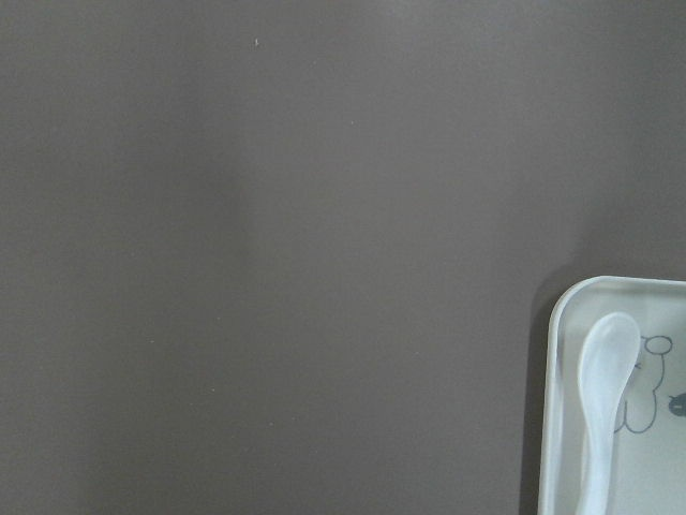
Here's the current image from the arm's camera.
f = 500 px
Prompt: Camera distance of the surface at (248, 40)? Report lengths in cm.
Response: The camera is 29 centimetres from the surface at (248, 40).

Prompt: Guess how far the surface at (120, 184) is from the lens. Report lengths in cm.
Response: I'd estimate 28 centimetres.

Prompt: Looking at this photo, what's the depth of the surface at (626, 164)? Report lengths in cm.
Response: 32 centimetres.

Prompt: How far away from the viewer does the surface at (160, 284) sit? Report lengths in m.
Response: I'd estimate 0.29 metres.

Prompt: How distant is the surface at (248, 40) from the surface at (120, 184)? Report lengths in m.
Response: The distance is about 0.11 metres.

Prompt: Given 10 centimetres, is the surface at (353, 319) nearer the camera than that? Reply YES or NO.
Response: NO

